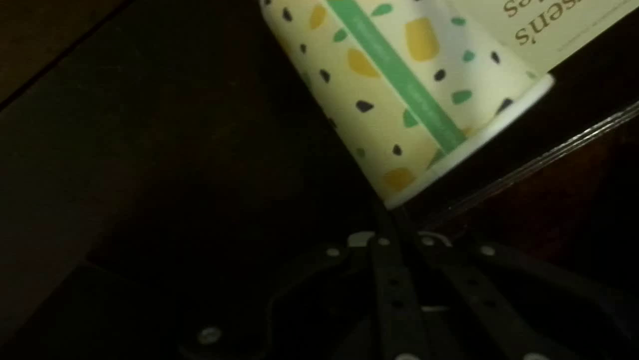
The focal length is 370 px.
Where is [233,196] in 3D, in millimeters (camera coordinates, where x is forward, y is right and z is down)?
(257, -62, 10)

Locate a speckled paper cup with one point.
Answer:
[399, 90]

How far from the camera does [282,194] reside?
259 millimetres

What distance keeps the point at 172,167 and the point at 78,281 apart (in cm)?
10.2

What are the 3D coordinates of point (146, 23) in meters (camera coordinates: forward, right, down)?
(0.208, -0.100, -0.090)

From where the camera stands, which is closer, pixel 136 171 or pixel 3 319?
pixel 136 171

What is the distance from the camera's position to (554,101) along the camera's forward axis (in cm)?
24.4

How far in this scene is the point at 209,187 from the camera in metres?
0.253

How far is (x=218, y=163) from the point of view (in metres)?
0.246

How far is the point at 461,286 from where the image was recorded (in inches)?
3.66

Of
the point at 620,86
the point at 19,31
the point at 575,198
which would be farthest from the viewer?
the point at 575,198

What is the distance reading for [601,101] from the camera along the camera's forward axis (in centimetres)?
24.6

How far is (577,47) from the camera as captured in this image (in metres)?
0.213

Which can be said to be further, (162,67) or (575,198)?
(575,198)

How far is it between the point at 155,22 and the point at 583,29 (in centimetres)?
24.4

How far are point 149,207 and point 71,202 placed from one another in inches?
1.99

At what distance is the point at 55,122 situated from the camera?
0.746ft

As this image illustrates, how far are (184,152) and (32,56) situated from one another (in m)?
0.098
